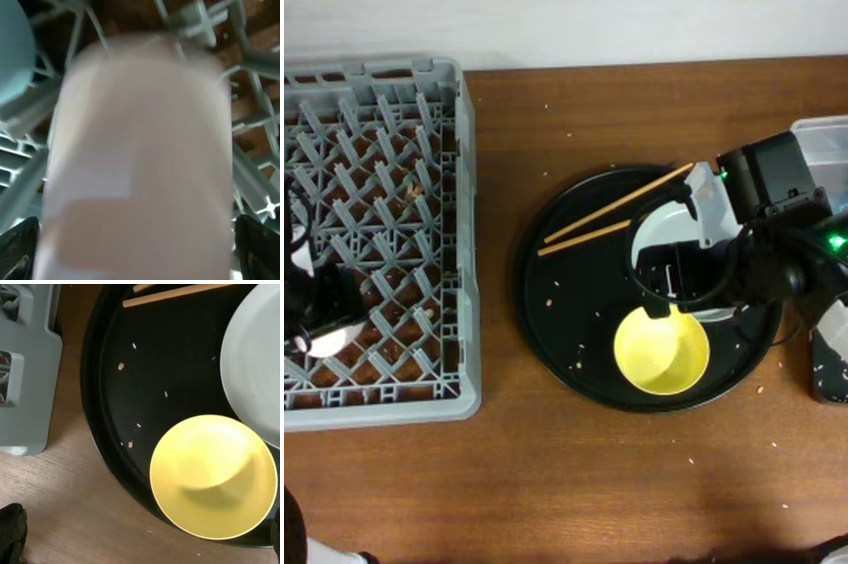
1. The yellow bowl located at (214,476) — depth? In cm, please.
about 29 cm
2. So is the point at (13,312) further from the camera than 23 cm, would you say? Answer yes or no.
yes
3. Range to the point at (16,344)? In cm, please.
about 30 cm
4. Please tell me the depth of the point at (229,434) as seen from the camera. In cm, please.
about 27 cm
5. Guess how far the point at (237,474) is from the lens. In cm, please.
about 28 cm
